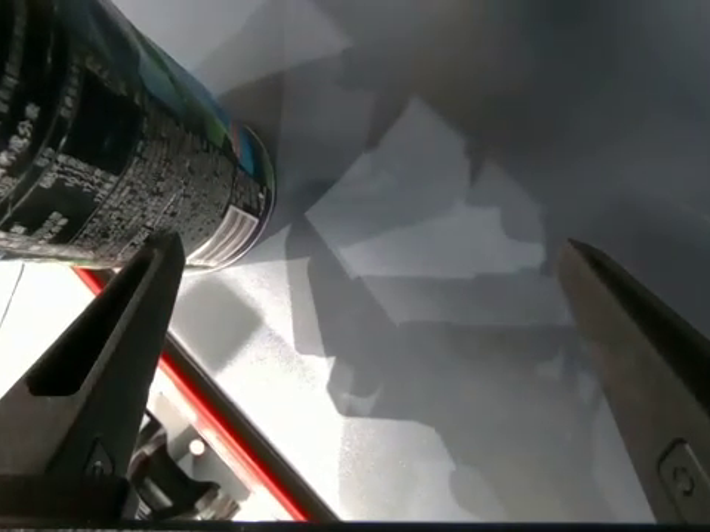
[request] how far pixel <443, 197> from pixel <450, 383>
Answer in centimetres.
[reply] Best guess: 7.9 centimeters.
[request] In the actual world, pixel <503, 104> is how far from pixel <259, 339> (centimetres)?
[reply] Best guess: 14.8 centimeters.
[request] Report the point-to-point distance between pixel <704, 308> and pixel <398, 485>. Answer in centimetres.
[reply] Just about 14.3 centimeters.
